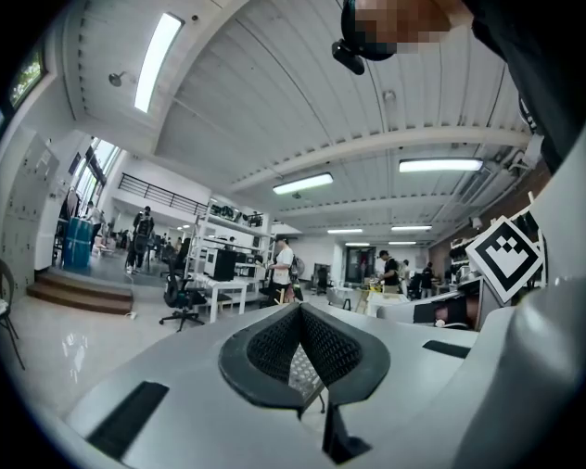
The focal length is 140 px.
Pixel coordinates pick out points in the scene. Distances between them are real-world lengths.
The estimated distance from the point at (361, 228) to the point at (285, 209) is 284 centimeters.
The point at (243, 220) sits 340 centimeters from the camera.
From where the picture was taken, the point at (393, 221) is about 424 centimeters away.
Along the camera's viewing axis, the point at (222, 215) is 298 centimeters out.
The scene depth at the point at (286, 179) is 289 centimeters.
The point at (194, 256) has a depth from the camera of 241 centimeters.
